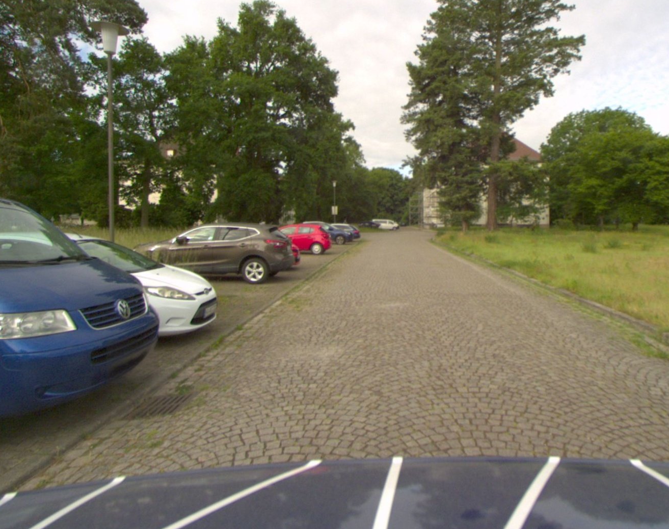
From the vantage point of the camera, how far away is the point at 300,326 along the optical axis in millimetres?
8019

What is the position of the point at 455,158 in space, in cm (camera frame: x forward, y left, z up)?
(4142, -1161, 982)

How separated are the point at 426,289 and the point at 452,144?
32620 millimetres

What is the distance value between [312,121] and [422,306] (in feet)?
164

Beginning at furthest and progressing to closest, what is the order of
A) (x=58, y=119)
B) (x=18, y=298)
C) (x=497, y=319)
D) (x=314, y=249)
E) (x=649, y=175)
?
(x=649, y=175) → (x=58, y=119) → (x=314, y=249) → (x=497, y=319) → (x=18, y=298)

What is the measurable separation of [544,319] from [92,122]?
41.2 metres

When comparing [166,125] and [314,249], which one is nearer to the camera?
[314,249]

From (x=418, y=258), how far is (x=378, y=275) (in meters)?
6.19

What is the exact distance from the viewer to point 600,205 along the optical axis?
44.0 metres

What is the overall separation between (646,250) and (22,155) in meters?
33.6

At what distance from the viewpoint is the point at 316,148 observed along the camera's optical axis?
5282 centimetres

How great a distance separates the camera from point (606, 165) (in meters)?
45.3

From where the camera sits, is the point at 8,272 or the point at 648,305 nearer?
the point at 8,272

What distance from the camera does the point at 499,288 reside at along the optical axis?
11.3m

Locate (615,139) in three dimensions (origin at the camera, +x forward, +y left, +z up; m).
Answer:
(44.04, -29.72, 12.96)

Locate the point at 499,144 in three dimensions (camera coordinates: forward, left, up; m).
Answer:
(41.09, -15.85, 11.22)

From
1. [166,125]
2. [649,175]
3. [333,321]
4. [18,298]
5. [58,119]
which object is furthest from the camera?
[166,125]

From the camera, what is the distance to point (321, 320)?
8.38m

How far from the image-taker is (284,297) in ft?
36.2

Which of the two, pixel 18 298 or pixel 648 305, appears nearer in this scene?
pixel 18 298

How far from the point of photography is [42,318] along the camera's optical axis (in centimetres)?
381

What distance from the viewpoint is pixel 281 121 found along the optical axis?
56485mm

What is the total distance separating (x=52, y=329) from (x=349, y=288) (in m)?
8.37
